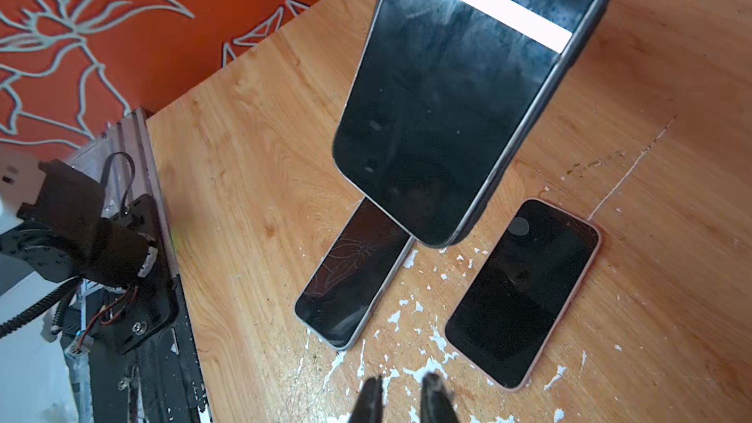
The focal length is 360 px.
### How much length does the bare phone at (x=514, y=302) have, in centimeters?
14.7 centimeters

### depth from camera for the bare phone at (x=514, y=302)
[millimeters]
299 millimeters

